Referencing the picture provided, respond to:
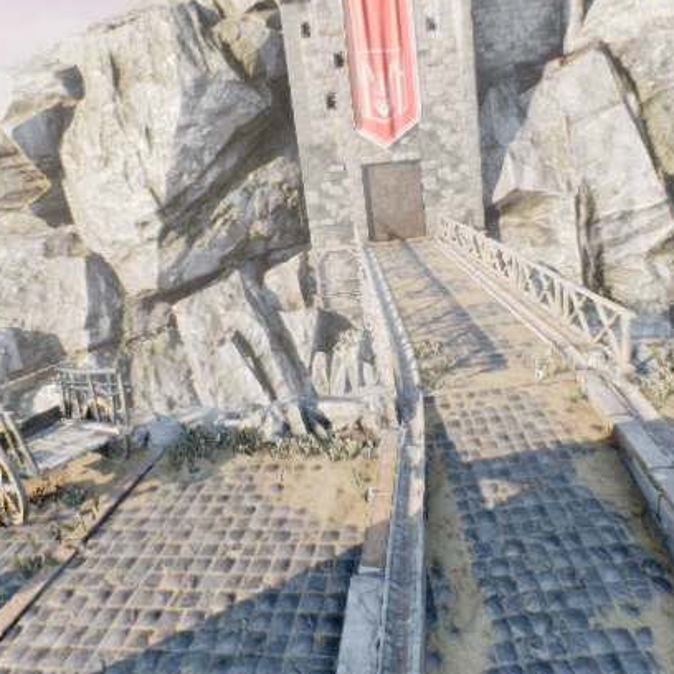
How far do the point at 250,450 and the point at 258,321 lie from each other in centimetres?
1821

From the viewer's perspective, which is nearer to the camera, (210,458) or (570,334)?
(210,458)

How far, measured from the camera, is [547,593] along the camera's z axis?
6.55 metres

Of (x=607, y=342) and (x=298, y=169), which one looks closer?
(x=607, y=342)

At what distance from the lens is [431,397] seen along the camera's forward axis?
1007 cm

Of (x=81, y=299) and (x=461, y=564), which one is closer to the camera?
(x=461, y=564)

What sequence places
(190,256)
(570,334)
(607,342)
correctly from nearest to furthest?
(607,342), (570,334), (190,256)

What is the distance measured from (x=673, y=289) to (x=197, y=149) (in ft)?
76.2

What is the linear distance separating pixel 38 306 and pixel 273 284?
39.6 feet

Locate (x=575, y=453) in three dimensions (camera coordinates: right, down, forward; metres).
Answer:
(3.71, 1.76, 8.38)

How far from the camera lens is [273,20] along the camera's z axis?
2655 centimetres

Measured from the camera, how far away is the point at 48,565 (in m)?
7.09

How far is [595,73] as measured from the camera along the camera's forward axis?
24484 millimetres

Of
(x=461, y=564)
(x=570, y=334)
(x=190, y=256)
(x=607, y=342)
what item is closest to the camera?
(x=461, y=564)

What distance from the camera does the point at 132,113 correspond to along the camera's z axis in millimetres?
25826

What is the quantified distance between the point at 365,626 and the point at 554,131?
86.8 feet

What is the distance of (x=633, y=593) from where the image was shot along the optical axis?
21.0 feet

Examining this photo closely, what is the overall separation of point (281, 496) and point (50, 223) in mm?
28484

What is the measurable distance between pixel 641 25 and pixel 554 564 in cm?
2792

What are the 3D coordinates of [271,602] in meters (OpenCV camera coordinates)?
(-0.70, 2.82, 6.13)

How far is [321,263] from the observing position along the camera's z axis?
90.2 ft

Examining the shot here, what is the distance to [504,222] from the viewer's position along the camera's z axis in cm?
2729

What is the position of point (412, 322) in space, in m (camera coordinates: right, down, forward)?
(2.00, -0.44, 14.06)
